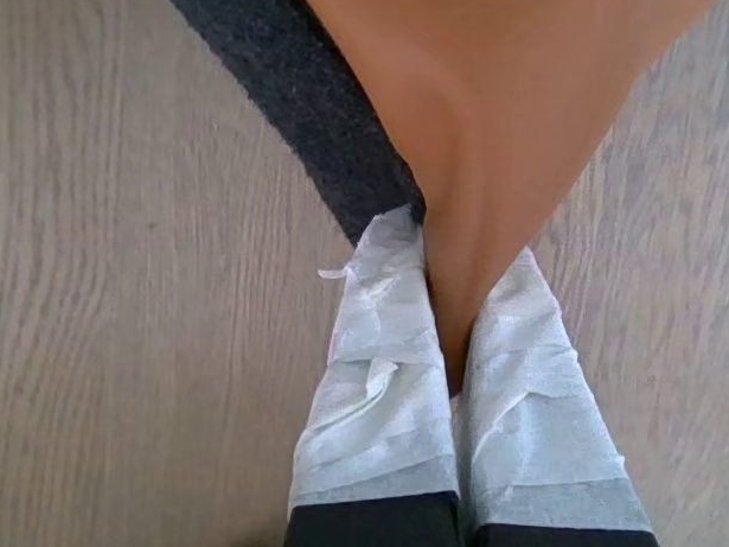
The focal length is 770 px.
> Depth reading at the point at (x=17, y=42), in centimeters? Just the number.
35.7
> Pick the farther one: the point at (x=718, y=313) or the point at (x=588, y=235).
point at (x=718, y=313)
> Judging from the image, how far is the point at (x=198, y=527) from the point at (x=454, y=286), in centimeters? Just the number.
42.0
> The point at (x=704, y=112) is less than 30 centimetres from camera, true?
No
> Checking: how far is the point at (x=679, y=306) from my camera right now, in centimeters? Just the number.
62.3
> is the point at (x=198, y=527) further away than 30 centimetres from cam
Yes
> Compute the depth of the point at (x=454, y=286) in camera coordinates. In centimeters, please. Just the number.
11.1
